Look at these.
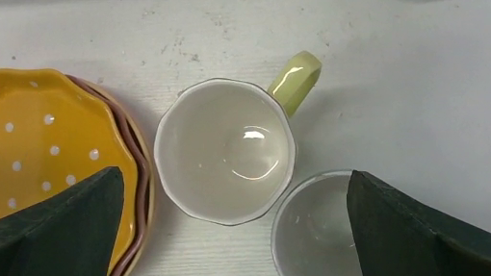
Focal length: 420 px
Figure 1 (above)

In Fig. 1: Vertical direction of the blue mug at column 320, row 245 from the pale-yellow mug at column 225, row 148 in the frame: down
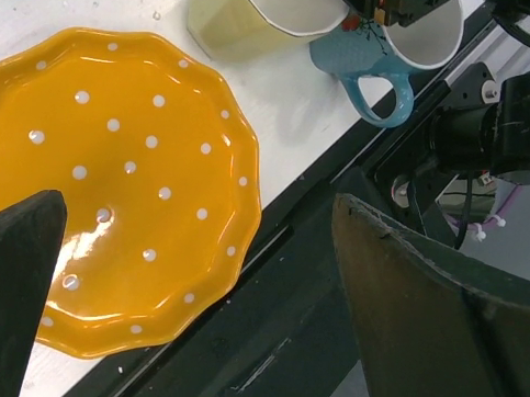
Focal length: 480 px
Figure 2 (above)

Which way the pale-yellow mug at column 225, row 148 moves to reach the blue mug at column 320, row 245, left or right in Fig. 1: right.
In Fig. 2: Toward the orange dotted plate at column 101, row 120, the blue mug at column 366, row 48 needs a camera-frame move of 18.0 cm to the left, 5.4 cm down and 4.8 cm back.
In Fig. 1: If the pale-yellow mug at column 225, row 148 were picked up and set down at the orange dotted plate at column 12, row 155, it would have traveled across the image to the left.
